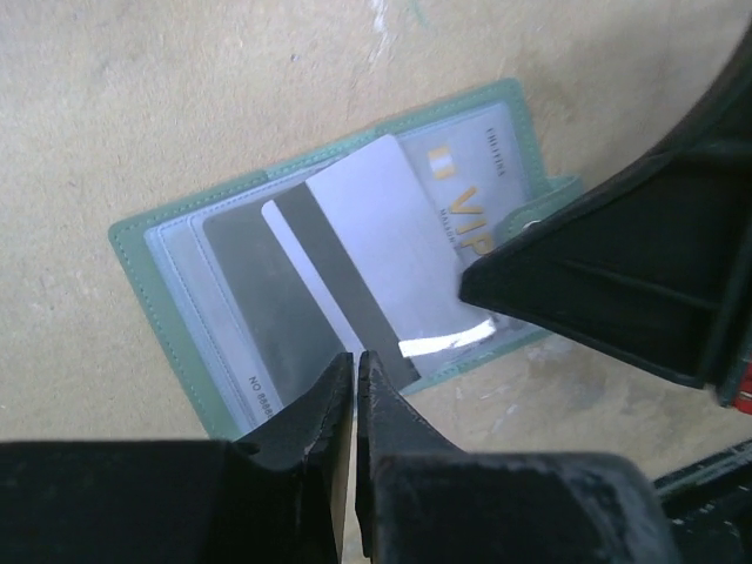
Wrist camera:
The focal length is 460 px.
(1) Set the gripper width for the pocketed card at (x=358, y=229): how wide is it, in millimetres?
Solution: 56 millimetres.
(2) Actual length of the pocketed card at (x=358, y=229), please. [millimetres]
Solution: 91 millimetres.
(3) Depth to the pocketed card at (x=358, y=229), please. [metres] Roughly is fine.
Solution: 0.17 metres.
